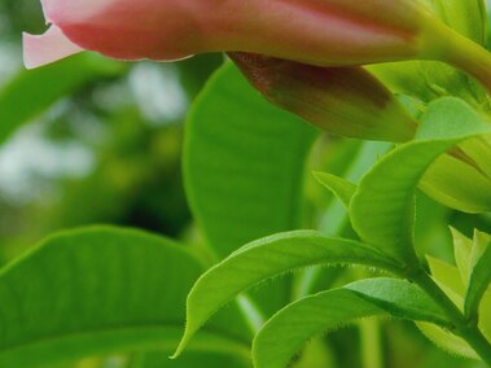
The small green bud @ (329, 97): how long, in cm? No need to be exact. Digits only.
3

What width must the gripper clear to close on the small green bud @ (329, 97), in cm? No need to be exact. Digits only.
1

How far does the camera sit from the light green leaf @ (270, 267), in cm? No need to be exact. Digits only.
24

